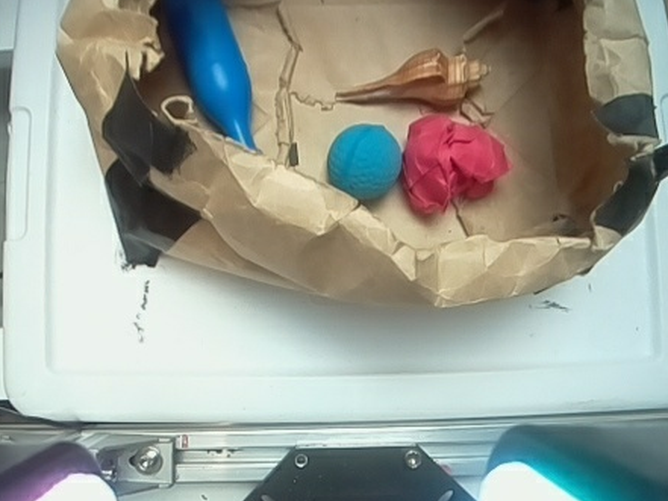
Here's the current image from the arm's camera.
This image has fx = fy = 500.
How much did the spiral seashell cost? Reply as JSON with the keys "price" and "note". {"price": null, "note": "The photo can't show what the seashell cost."}
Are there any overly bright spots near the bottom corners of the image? Yes, there are bright, washed-out glows at both bottom corners.
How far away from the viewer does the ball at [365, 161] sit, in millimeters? approx. 269 millimetres
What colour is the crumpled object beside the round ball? Pinkish red
